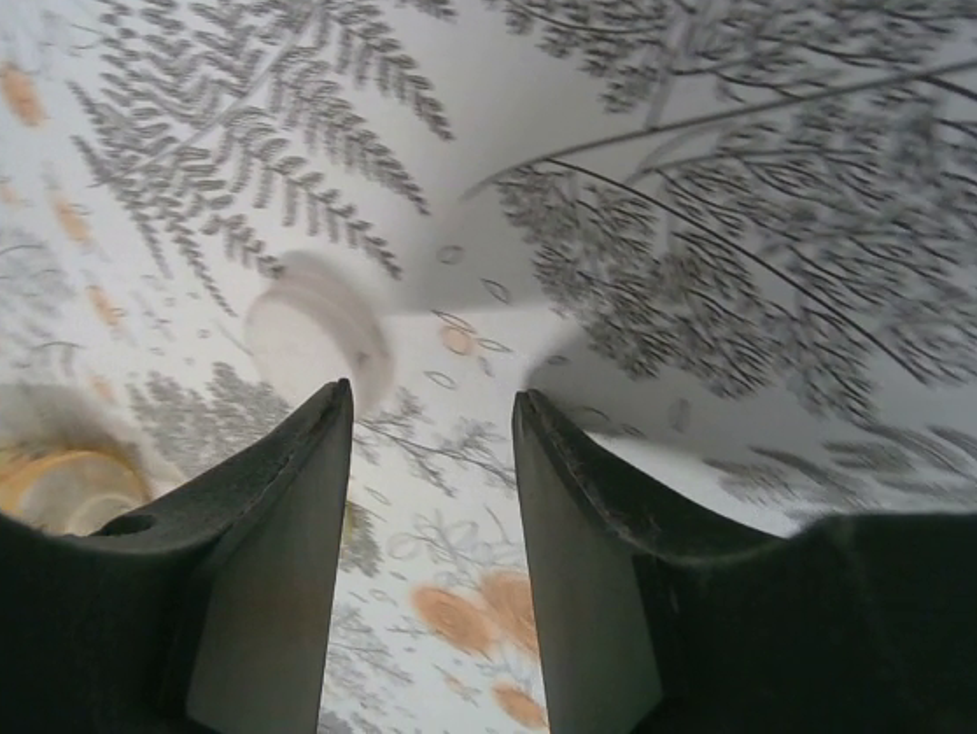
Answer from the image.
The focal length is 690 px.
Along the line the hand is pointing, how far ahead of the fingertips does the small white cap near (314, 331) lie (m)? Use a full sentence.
The forward offset of the small white cap near (314, 331) from the gripper's fingertips along the gripper's axis is 0.032 m.
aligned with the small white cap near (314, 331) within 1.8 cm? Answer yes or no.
no
